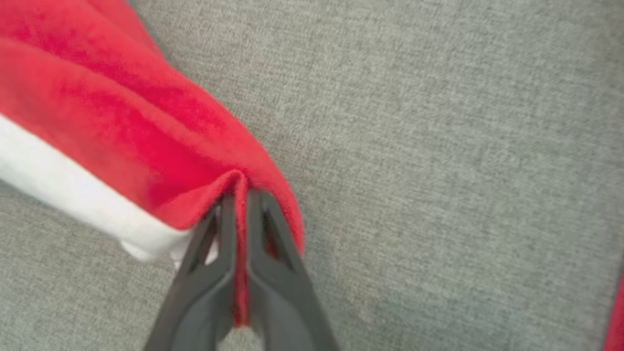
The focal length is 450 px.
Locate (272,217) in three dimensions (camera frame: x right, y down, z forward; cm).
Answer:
(-0.8, 0.8, 9.1)

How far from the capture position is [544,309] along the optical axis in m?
0.124

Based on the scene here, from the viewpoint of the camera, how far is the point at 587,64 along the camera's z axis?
13.6 cm

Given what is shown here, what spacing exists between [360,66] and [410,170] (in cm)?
3.6

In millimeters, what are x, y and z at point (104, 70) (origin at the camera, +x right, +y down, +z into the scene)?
(-57, -29, 116)

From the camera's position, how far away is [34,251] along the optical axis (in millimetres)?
145

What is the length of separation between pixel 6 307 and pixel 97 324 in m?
0.040

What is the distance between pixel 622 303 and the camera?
0.121 metres

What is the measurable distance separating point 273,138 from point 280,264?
0.222 feet

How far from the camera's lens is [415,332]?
0.126 meters

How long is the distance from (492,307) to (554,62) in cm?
6.9

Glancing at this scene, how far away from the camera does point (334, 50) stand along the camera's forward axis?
145 mm

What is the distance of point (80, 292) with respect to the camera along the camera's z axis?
5.54 inches

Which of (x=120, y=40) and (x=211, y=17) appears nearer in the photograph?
(x=120, y=40)

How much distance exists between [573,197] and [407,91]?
1.99 inches

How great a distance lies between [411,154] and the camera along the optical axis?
0.136 m

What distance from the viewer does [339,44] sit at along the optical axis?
14.6cm

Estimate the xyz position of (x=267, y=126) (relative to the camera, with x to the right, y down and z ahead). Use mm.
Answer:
(-14, -15, 143)

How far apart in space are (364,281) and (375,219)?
17 millimetres
